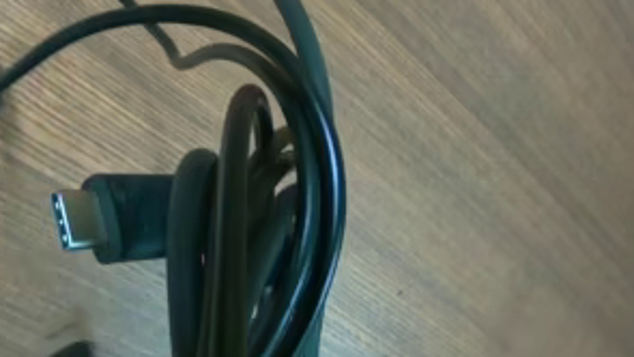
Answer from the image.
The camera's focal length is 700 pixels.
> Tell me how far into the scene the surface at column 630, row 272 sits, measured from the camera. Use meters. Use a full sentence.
The depth at the surface at column 630, row 272 is 0.544 m.
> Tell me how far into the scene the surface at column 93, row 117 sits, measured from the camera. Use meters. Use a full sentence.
The depth at the surface at column 93, row 117 is 0.278 m.
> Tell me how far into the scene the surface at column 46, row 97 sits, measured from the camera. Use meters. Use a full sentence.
The depth at the surface at column 46, row 97 is 0.265 m.
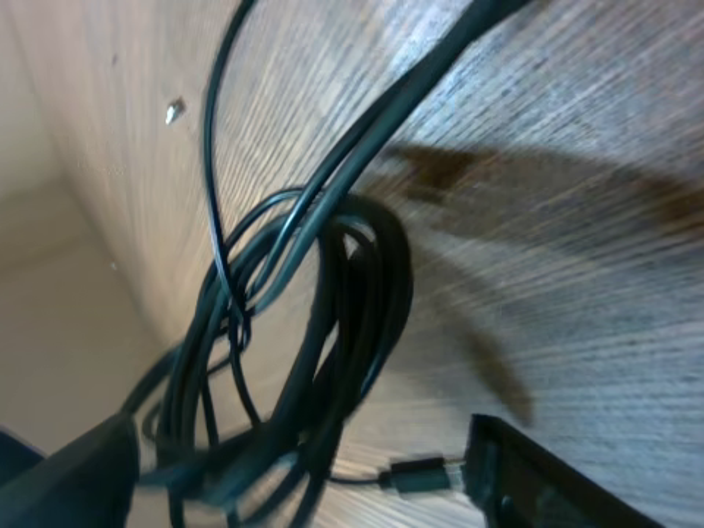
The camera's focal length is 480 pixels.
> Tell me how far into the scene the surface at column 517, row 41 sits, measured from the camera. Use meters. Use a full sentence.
The depth at the surface at column 517, row 41 is 0.096 m.
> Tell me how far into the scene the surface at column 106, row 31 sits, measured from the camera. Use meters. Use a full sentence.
The depth at the surface at column 106, row 31 is 0.273 m.
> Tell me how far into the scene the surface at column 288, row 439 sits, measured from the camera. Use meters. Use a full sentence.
The depth at the surface at column 288, row 439 is 0.122 m.
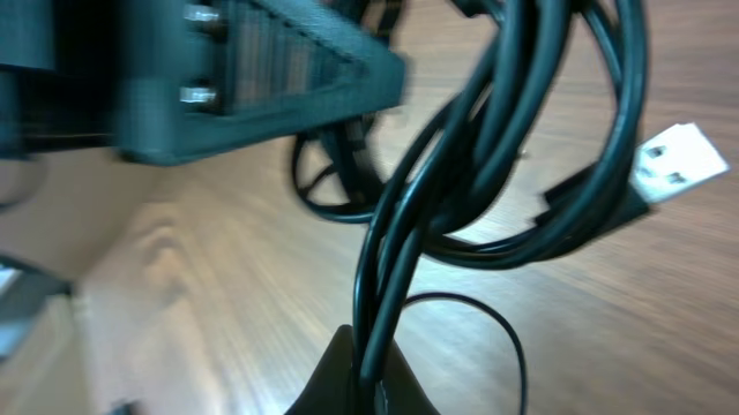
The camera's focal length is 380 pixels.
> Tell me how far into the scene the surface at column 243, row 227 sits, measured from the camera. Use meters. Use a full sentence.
The depth at the surface at column 243, row 227 is 0.484 m.
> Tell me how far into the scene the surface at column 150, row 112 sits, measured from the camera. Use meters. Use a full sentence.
The depth at the surface at column 150, row 112 is 0.094 m.
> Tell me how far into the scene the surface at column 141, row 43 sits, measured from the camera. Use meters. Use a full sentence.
The depth at the surface at column 141, row 43 is 0.091 m.
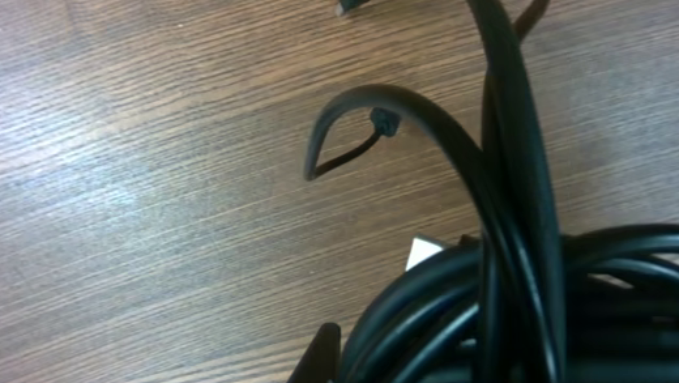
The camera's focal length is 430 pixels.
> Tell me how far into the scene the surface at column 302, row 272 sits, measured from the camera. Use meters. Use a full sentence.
The depth at the surface at column 302, row 272 is 0.224 m.
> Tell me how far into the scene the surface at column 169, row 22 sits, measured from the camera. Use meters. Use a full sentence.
The depth at the surface at column 169, row 22 is 0.214 m.
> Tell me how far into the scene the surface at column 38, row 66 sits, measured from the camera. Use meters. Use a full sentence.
The depth at the surface at column 38, row 66 is 0.217 m.
